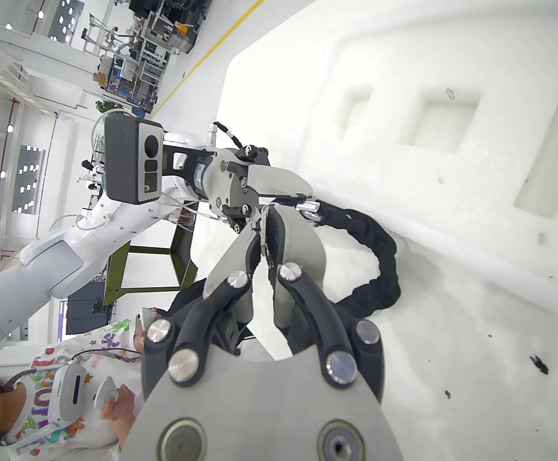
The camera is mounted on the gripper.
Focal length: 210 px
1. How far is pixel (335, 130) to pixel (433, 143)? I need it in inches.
I get 4.1 in.
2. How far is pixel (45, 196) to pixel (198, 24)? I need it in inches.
I get 210.6 in.
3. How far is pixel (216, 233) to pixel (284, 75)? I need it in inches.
I get 14.7 in.
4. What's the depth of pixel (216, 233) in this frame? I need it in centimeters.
52.9 cm from the camera.
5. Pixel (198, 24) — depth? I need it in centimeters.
That's 352.1 cm.
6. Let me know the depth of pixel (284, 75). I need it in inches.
Depth: 15.0 in.
